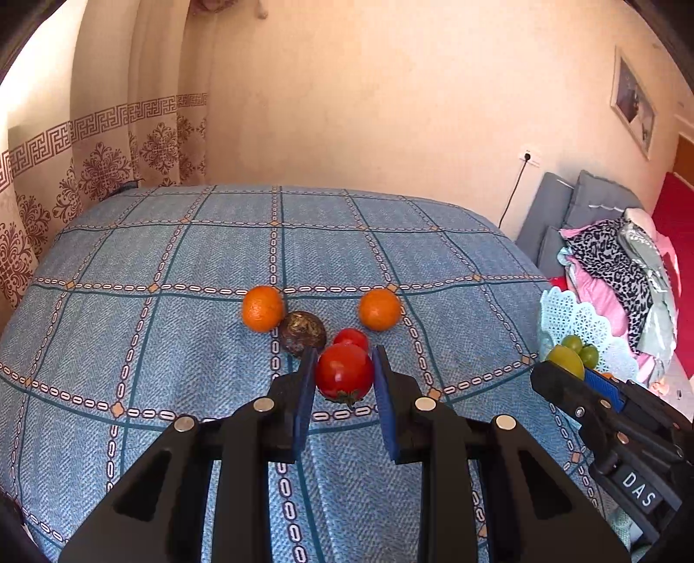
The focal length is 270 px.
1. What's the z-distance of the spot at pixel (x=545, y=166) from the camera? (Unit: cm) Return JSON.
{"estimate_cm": 109}
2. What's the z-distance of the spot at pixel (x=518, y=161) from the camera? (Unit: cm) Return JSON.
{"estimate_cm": 107}
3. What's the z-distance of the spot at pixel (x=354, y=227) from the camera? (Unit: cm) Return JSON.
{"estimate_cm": 38}
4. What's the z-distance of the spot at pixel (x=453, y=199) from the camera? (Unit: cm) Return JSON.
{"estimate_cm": 119}
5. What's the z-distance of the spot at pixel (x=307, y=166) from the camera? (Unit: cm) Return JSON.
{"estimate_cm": 101}
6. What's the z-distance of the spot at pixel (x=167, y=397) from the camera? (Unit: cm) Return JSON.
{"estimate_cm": 15}
